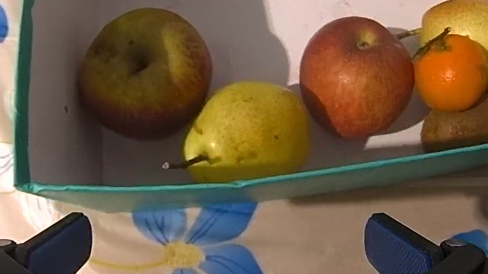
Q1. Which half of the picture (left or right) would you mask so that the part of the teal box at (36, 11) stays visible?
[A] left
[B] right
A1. B

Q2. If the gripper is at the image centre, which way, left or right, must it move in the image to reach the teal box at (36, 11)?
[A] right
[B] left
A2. B

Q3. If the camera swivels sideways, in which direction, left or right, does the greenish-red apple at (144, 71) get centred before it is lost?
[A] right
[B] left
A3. B

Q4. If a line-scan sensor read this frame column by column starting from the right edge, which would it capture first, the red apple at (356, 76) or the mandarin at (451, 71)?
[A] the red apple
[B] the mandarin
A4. B

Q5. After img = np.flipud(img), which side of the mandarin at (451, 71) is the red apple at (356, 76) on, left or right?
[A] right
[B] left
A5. B

